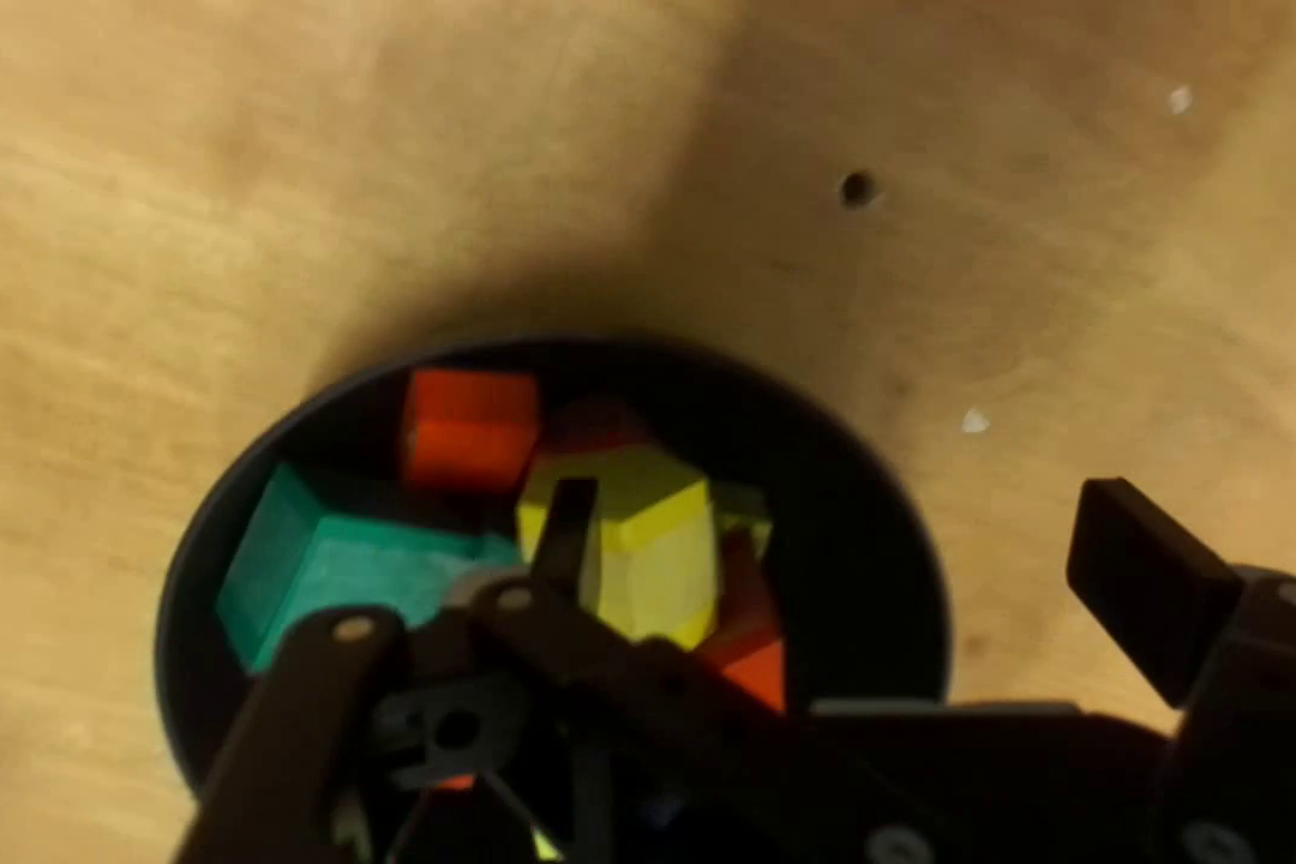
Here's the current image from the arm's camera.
**Would a gripper entering from the left border of the photo reach the green block located at (355, 541) sooner than one entering from the right border?**
Yes.

**If a vertical crop line were drawn between the green block located at (355, 541) and the pale yellow-green block located at (660, 580), which side, right or left, should you keep to retain the green block located at (355, 541)?**
Left.

**If you cropped rows off the top of the photo one at a time, which of the pale yellow-green block located at (660, 580) or the orange-red block located at (473, 409) would disappear first?**
The orange-red block.

